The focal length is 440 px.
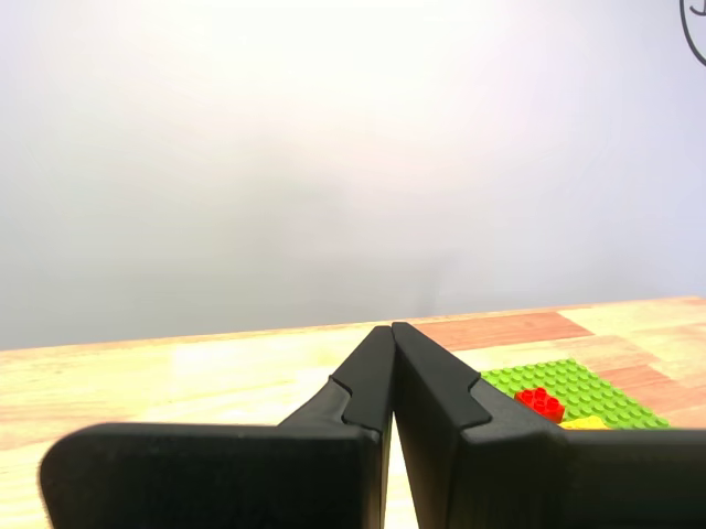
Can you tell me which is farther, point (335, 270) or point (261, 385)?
point (335, 270)

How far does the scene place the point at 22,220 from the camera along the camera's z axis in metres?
0.839

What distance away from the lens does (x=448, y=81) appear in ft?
3.439

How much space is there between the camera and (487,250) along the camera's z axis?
1241 mm

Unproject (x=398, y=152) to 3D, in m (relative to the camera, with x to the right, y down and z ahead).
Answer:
(0.120, -0.272, 1.063)

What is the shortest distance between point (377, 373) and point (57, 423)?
374mm

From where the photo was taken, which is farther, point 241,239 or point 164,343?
point 241,239

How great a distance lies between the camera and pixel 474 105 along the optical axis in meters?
1.090

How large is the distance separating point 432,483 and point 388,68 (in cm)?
104.4

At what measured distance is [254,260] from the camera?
1.020 m

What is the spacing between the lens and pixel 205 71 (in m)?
0.869

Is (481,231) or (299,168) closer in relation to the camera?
(299,168)

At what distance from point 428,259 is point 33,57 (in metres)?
0.957

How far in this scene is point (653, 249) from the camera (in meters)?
1.458

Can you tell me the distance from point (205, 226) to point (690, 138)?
58.18 inches

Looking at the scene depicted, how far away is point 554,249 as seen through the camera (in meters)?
1.321

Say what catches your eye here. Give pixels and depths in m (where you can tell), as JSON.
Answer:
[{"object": "yellow brick", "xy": [587, 422]}, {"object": "baseplate", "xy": [579, 388], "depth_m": 0.463}]

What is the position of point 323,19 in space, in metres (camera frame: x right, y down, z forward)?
(-0.055, -0.519, 0.915)
